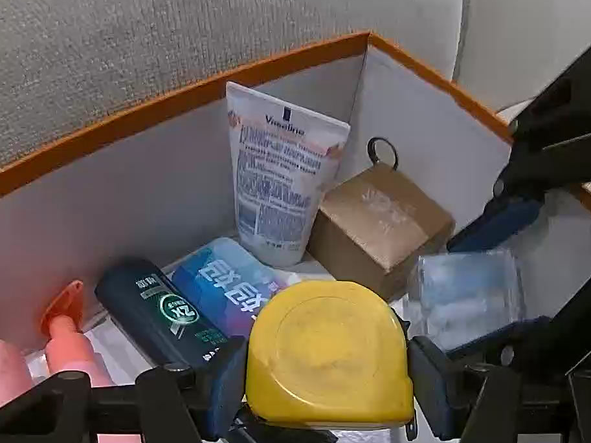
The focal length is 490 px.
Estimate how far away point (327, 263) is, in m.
0.272
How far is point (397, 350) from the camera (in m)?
0.131
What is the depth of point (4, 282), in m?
0.184
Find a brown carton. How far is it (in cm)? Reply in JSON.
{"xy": [377, 227], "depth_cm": 24.6}
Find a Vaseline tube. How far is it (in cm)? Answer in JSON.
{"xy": [277, 176], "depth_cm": 22.5}
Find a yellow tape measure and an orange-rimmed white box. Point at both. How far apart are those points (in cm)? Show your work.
Yellow tape measure: at (332, 350), depth ≈ 12.9 cm
Orange-rimmed white box: at (86, 130), depth ≈ 17.4 cm
Offset across the image ≈ 12.1 cm
Depth offset = 17.4 - 12.9 = 4.5 cm
Straight-line distance = √(offset across the image² + depth offset²) = √(12.1² + 4.5²) = 12.9 cm
